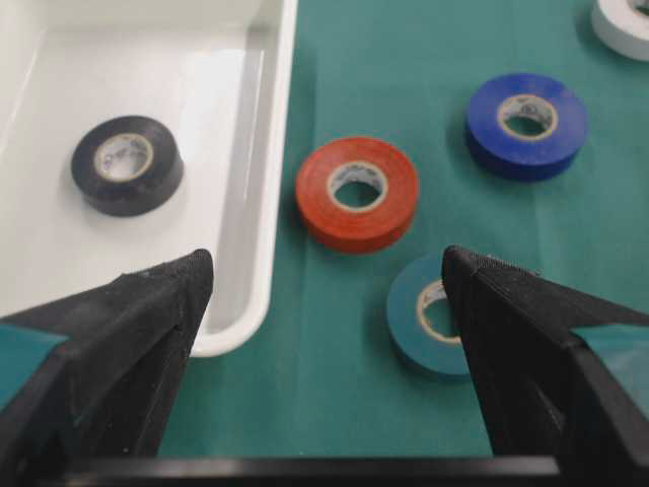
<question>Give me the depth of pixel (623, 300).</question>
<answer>0.366 metres</answer>
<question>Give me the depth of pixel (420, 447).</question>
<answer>0.334 metres</answer>
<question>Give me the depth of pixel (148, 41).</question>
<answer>0.487 metres</answer>
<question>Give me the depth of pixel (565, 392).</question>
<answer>0.092 metres</answer>
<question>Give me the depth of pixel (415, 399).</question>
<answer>0.346 metres</answer>
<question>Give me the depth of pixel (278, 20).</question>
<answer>0.443 metres</answer>
